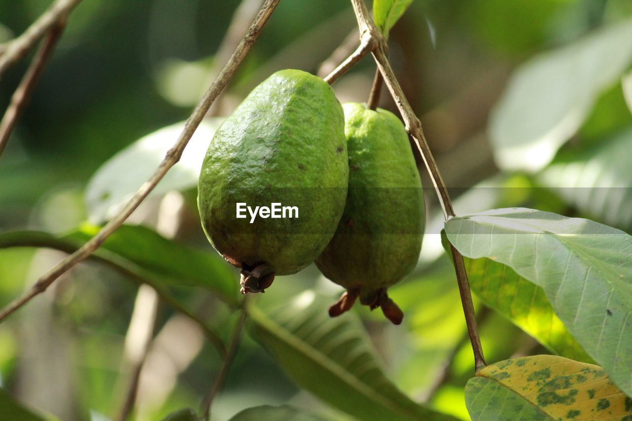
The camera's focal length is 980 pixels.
The blurred leaf at (144, 166) to the thin twig at (225, 366), how far? Use millimeters.
about 90 millimetres

How much length does the guava calyx at (372, 303) have? Use millimeters.
about 25 millimetres

Of the blurred leaf at (144, 166) and the guava calyx at (372, 303), which lies nearer to the camera?
the guava calyx

